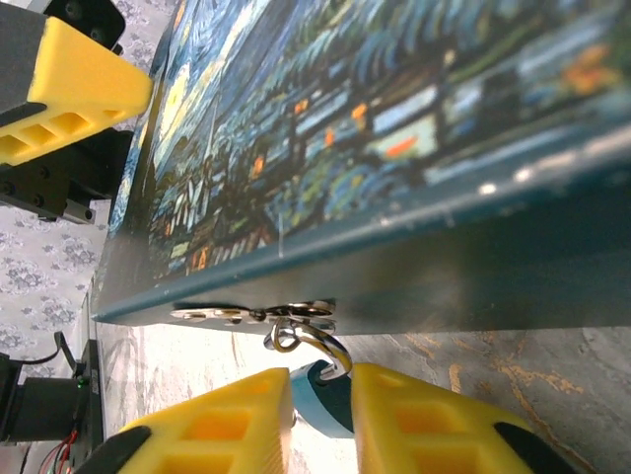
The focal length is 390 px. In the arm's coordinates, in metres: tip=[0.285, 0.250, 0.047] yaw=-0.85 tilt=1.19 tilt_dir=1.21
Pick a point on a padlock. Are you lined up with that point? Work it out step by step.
Padlock: pixel (320, 413)
Where the gripper would land if lowered vertically: (343, 385)
Error right in the image ≈ -0.012 m
Error up in the image ≈ -0.006 m
Image right, in the arm's axes = (cos(yaw), sin(yaw)) = (cos(-0.85), sin(-0.85)) = (0.660, -0.751)
Image up, in the arm's axes = (-sin(yaw), cos(yaw)) = (0.751, 0.660)
Move = error right × image right + error up × image up = -0.012 × (0.660, -0.751) + (-0.006) × (0.751, 0.660) = (-0.012, 0.005) m
New position = tip + move = (0.285, 0.250) + (-0.012, 0.005) = (0.273, 0.255) m
Distance to move = √((-0.012)² + 0.005²) = 0.013 m
Lined up (within 0.02 m)? 0.013 < 0.02, so yes
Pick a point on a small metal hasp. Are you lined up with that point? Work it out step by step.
Small metal hasp: pixel (246, 315)
Where the gripper would land if lowered vertically: (343, 385)
Error right in the image ≈ 0.001 m
Error up in the image ≈ 0.012 m
Image right, in the arm's axes = (cos(yaw), sin(yaw)) = (cos(-0.85), sin(-0.85)) = (0.660, -0.751)
Image up, in the arm's axes = (-sin(yaw), cos(yaw)) = (0.751, 0.660)
Move = error right × image right + error up × image up = 0.001 × (0.660, -0.751) + 0.012 × (0.751, 0.660) = (0.010, 0.007) m
New position = tip + move = (0.285, 0.250) + (0.010, 0.007) = (0.295, 0.257) m
Distance to move = √(0.010² + 0.007²) = 0.012 m
Lined up (within 0.02 m)? 0.012 < 0.02, so yes
